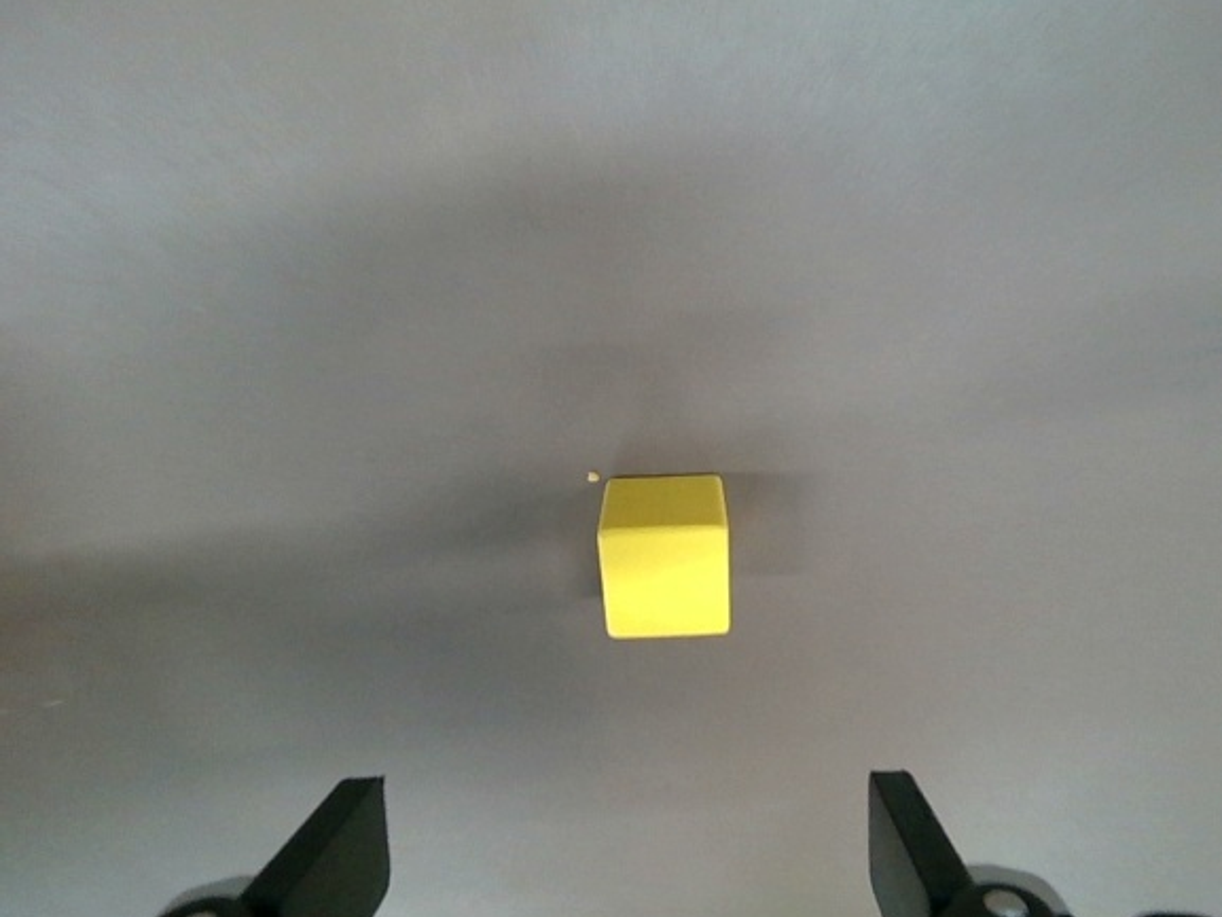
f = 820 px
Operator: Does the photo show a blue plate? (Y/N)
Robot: N.
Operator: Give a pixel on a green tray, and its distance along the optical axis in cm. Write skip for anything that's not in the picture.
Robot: skip
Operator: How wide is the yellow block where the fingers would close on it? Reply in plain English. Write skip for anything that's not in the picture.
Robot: It measures about 4.9 cm.
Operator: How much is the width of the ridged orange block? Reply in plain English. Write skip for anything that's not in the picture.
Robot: skip
